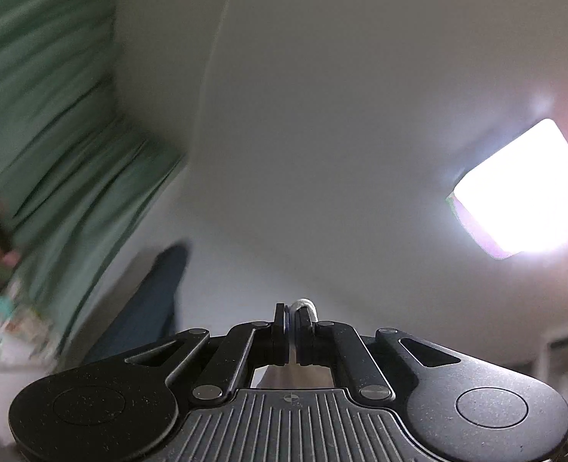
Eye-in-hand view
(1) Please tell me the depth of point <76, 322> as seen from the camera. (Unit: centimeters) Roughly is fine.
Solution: around 108 centimeters
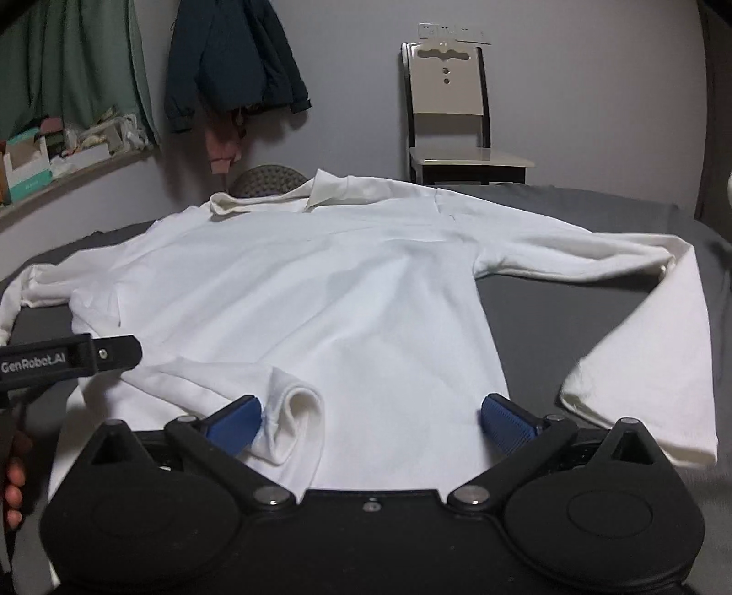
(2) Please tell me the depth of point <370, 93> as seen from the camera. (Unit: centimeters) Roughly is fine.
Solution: around 126 centimeters
